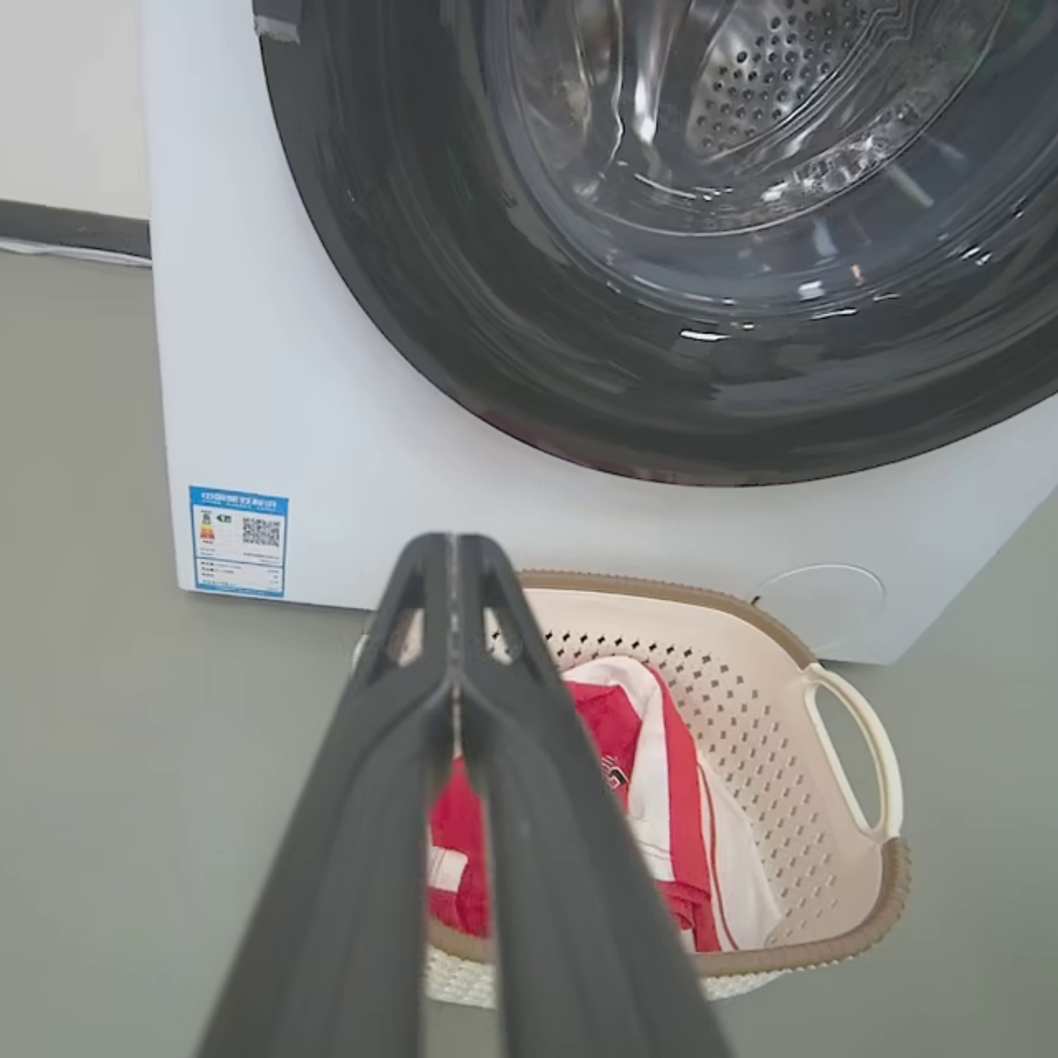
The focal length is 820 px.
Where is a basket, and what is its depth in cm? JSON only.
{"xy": [738, 667], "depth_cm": 57.4}
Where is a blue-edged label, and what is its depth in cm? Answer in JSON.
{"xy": [238, 518], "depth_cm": 60.9}
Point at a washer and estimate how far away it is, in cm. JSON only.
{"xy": [714, 187], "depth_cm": 45.2}
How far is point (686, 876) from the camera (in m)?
0.483
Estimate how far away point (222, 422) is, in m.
0.548
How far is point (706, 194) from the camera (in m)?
0.454
